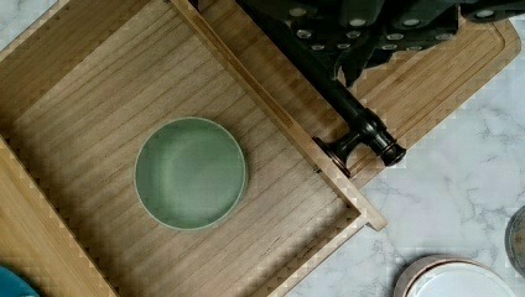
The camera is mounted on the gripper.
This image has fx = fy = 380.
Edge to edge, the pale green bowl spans 4.5 inches.
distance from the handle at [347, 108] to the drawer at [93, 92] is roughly 11.6 inches
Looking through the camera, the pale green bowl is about 16.6 inches away.
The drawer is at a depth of 17.8 inches.
